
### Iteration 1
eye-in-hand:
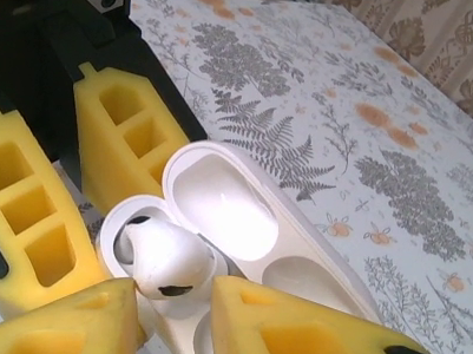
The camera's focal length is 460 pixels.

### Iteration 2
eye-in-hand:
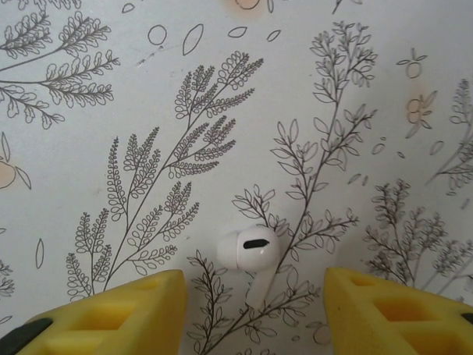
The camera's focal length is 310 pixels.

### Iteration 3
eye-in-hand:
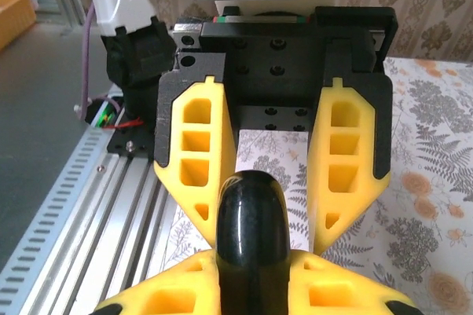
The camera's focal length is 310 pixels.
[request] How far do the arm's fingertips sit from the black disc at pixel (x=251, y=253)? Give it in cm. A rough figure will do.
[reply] 2 cm

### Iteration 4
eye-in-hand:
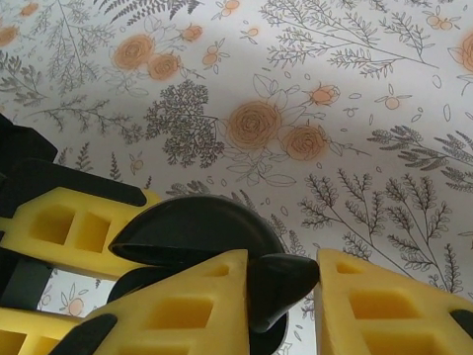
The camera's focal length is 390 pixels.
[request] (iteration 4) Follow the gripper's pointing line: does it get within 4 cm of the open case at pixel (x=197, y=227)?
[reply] Yep
